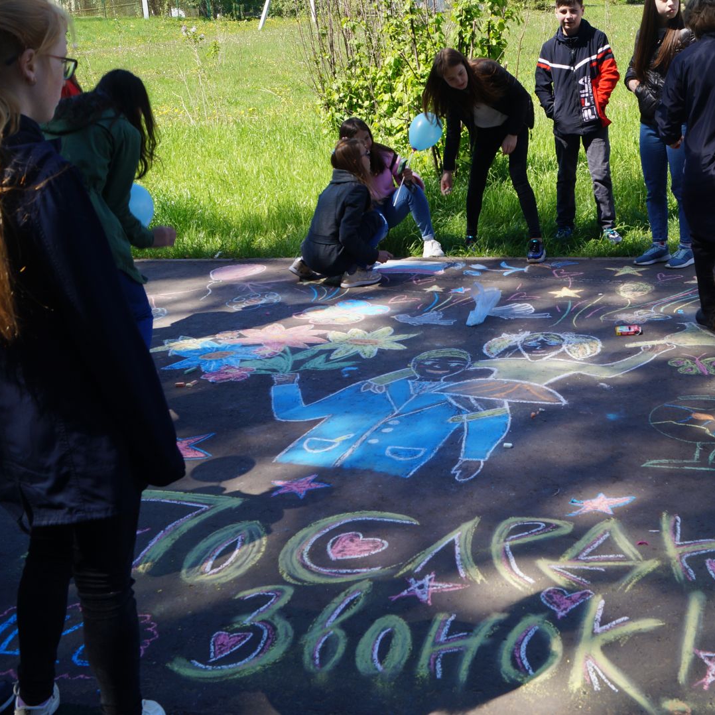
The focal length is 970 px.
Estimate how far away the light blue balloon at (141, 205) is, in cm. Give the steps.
Edges: (132, 184), (149, 225)
Actual span ≈ 24.0 cm
Span in the image = √((149 − 132)² + (225 − 184)²) = 44 px
Depth = focal length × actual span ÷ span in the image = 970 × 24.0 ÷ 44 = 529.1 cm
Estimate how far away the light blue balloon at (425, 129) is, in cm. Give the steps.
Edges: (425, 112), (425, 150)
Actual span ≈ 28.3 cm
Span in the image = 150 − 112 = 38 px
Depth = focal length × actual span ÷ span in the image = 970 × 28.3 ÷ 38 = 722.4 cm
